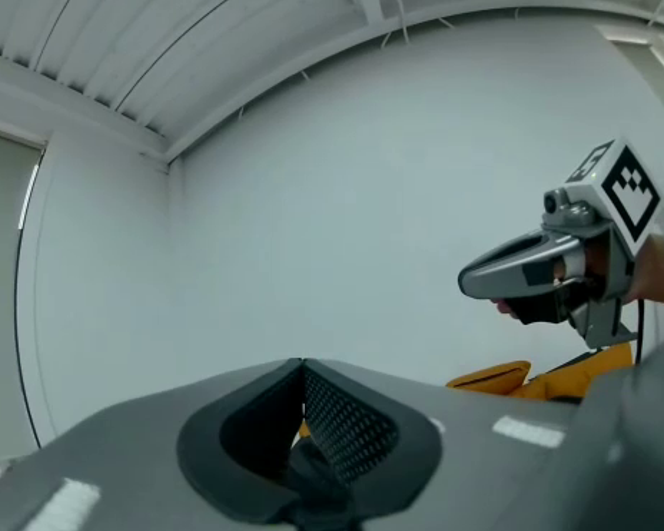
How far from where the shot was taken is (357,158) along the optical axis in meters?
1.13

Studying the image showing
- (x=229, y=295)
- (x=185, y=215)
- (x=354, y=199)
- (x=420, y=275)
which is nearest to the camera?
(x=420, y=275)

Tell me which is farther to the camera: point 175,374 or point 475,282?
point 175,374

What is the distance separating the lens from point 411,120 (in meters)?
1.06

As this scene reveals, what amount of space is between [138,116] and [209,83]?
689mm

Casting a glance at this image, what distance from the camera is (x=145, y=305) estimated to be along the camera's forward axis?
1.13 meters

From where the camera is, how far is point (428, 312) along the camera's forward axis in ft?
3.14

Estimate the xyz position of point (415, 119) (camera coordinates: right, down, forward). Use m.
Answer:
(0.489, -0.815, 1.050)

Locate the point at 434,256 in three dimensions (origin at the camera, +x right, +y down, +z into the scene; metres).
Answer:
(0.478, -0.038, 0.971)

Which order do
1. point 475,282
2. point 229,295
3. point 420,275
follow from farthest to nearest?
point 229,295 → point 420,275 → point 475,282

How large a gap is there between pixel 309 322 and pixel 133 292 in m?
1.17

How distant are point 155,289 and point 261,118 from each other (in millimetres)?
1496

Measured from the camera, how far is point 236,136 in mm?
1432

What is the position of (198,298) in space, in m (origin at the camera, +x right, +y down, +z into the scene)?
(-0.956, 0.246, 1.375)

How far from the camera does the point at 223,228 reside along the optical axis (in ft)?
4.47

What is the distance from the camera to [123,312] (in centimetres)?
97.6

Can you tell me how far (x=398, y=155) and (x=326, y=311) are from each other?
0.91 meters

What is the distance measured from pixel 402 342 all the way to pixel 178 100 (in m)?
2.27

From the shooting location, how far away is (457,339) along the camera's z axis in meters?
0.90

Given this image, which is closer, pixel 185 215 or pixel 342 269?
pixel 342 269

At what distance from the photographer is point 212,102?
1.29 metres

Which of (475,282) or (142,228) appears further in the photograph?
(142,228)

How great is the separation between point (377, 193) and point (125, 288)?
1.64 metres
